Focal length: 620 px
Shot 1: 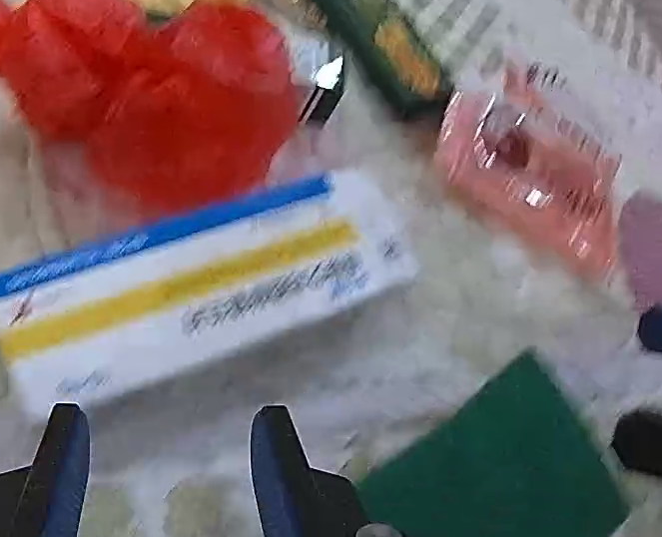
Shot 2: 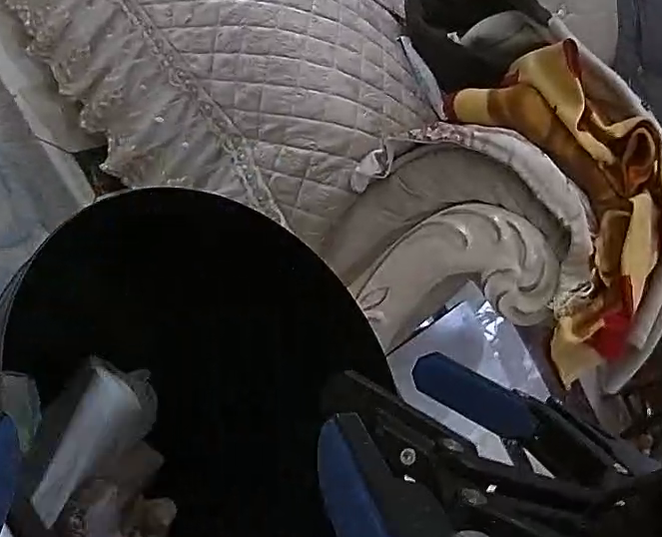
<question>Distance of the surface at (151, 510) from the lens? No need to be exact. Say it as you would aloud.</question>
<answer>thirty-six centimetres</answer>
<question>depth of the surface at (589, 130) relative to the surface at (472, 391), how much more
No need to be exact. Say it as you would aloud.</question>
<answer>thirty-five centimetres</answer>
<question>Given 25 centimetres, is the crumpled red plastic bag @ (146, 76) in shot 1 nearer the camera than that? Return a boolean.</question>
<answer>true</answer>
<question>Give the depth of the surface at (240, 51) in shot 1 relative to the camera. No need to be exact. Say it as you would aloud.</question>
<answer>seventeen centimetres</answer>
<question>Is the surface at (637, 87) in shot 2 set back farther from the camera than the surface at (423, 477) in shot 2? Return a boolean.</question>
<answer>true</answer>
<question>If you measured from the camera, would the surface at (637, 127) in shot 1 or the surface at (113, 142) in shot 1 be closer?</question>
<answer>the surface at (113, 142) in shot 1</answer>
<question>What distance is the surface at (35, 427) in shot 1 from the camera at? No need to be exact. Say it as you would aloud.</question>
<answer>fifteen centimetres</answer>
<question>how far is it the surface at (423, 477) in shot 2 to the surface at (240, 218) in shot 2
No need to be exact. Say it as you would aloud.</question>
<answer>seventeen centimetres</answer>
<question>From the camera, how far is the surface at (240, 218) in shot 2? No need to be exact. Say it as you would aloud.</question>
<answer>thirty centimetres</answer>
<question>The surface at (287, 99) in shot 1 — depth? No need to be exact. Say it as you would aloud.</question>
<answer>eighteen centimetres</answer>
